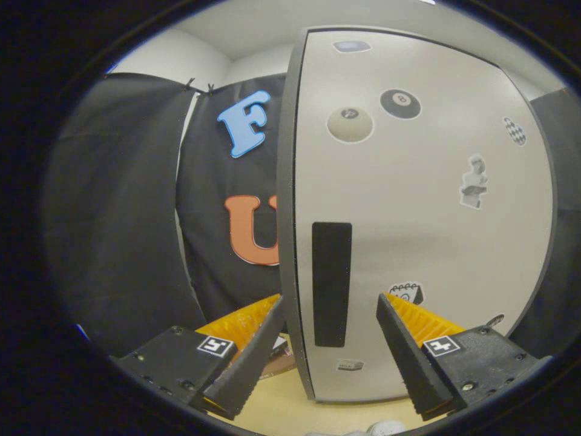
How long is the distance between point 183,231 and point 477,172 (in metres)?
1.02

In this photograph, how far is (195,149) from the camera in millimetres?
879

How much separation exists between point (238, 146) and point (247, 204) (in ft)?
1.03

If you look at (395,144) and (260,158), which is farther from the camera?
(260,158)

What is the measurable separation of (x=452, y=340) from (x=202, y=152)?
1.06 meters

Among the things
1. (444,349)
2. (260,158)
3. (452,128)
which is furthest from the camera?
(260,158)

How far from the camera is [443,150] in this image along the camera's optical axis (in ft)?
0.49

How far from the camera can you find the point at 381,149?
0.17 m

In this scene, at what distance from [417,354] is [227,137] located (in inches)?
39.27

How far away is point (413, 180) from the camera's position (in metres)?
0.16

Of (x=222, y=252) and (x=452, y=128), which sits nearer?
(x=452, y=128)

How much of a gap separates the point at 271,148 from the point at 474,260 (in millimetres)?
789

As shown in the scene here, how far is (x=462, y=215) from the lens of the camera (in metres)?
0.15

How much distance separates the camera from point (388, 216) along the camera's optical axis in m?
0.17

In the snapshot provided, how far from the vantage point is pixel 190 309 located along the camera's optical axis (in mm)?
801

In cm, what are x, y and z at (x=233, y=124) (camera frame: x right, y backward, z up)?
(-29.8, -83.5, 51.3)

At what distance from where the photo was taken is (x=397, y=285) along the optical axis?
0.18 meters

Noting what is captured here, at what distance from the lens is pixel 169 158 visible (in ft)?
2.65

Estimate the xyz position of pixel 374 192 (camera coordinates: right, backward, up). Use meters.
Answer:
(0.079, -0.176, 0.029)

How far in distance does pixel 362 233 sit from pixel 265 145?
0.72 metres

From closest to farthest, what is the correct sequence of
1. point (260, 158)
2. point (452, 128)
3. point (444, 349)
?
point (444, 349)
point (452, 128)
point (260, 158)

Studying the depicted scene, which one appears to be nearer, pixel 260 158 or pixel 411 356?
pixel 411 356

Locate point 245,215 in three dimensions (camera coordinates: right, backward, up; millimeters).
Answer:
(-179, -767, 10)
